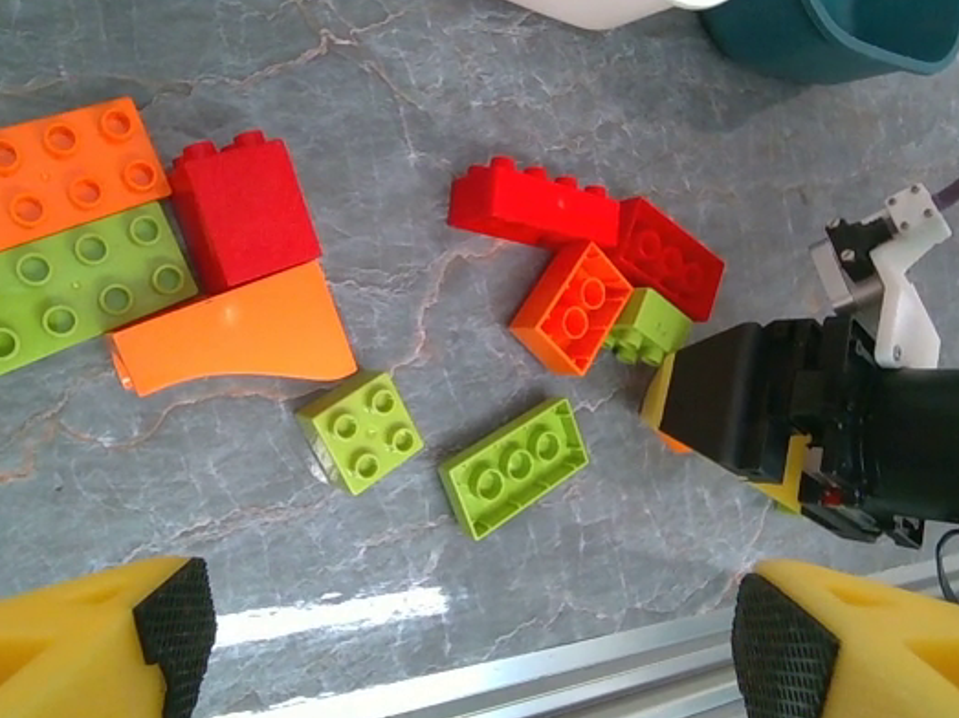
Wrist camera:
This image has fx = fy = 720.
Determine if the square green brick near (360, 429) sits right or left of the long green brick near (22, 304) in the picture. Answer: Right.
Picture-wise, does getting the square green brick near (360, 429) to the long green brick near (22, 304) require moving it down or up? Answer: Up.
